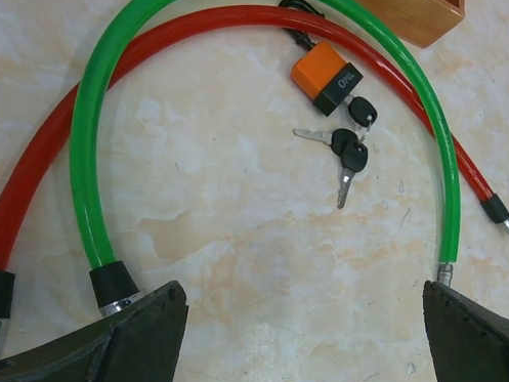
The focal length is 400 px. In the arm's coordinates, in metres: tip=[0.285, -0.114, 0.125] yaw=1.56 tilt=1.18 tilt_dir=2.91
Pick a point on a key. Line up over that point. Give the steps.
Key: pixel (353, 158)
Going straight down, the gripper lands at: (222, 313)
Gap right in the image ≈ 0.090 m
Gap up in the image ≈ 0.117 m
Image right, in the arm's axes = (cos(yaw), sin(yaw)) = (cos(1.56), sin(1.56)) = (0.011, 1.000)
Image up, in the arm's axes = (-sin(yaw), cos(yaw)) = (-1.000, 0.011)
Move = gap right · image right + gap up · image up = 0.090 · (0.011, 1.000) + 0.117 · (-1.000, 0.011) = (-0.116, 0.091) m
Target = tip + move = (0.285, -0.114) + (-0.116, 0.091) = (0.169, -0.023) m
Length of the move = √((-0.116)² + 0.091²) = 0.147 m
Lined up before the move (within 0.02 m)? 0.147 ≥ 0.02, so no
